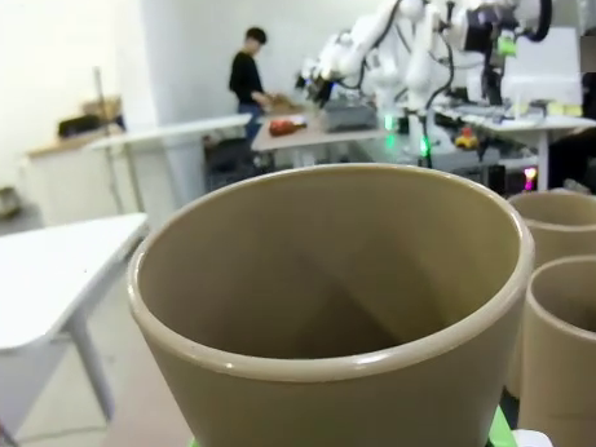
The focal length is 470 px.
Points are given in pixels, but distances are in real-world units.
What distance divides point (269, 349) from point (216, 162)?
3.181m

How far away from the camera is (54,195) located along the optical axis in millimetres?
3718

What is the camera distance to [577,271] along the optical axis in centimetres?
22.2

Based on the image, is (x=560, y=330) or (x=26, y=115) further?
(x=26, y=115)

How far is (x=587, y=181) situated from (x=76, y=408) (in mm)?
2664

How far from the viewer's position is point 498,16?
2.020ft

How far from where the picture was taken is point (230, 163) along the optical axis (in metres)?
3.165

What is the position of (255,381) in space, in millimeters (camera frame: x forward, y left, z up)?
(61, 6, -21)

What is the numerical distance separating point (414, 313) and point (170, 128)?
3.169 meters

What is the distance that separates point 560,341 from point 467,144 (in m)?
2.000

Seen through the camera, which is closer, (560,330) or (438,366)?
(438,366)

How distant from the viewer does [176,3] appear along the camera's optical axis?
383.8cm

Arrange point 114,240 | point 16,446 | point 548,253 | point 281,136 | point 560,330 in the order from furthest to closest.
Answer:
point 281,136 > point 16,446 > point 114,240 > point 548,253 > point 560,330

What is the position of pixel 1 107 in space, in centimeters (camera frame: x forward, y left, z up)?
(401.8, 299.6, 118.6)

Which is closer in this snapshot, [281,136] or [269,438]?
[269,438]

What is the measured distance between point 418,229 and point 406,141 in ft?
7.743

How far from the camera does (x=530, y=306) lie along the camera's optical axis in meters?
0.193

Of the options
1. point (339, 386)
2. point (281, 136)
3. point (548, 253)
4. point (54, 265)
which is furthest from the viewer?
point (281, 136)

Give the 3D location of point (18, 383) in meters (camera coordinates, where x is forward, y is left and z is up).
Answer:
(1.749, 1.244, -0.692)

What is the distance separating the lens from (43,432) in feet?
4.746

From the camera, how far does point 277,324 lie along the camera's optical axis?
0.434 ft

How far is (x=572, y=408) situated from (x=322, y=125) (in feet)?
6.440

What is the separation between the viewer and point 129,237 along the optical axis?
924 mm
